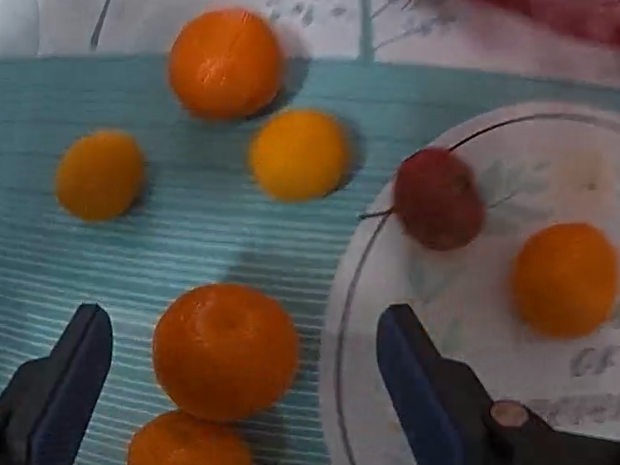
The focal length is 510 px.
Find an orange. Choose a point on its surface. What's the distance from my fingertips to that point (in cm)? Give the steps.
Where the fingertips would meet: pixel (247, 318), depth: about 12.9 cm
Orange: pixel (225, 343), depth: about 14.3 cm
Forward = object depth - fingertip depth = 14.3 - 12.9 = 1.4 cm
Right of the fingertips: about -0.6 cm
Down from the fingertips: about 1.2 cm
Straight-line distance = sqrt(forward^2 + right^2 + down^2) = sqrt(1.4^2 + (-0.6)^2 + 1.2^2) = 1.9 cm
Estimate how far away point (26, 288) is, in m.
0.20
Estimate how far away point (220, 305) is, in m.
0.15
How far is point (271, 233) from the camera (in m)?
0.19
